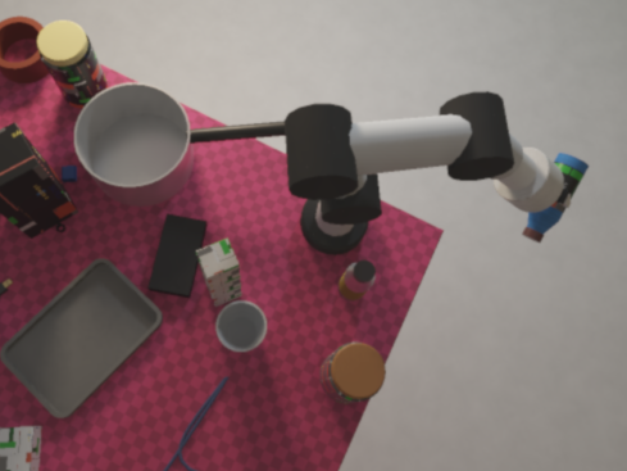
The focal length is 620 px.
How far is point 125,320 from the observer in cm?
92.6

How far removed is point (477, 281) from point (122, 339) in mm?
1062

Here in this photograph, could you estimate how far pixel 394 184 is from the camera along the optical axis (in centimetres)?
175.3

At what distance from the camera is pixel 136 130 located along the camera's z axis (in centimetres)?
101.1

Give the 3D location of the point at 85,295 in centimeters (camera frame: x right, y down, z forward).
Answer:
(-34.4, 9.1, 93.0)

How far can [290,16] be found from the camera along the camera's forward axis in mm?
1876

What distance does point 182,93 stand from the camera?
1771 millimetres

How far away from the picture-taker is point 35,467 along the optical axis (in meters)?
0.846

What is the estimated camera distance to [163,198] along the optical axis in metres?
0.973

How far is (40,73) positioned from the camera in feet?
3.321

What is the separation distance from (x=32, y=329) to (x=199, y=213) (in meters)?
0.300

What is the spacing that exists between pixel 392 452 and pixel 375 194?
95.6 cm

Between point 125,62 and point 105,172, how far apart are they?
91.7 centimetres

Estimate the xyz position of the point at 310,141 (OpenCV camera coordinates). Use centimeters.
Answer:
(-0.3, -10.4, 69.0)
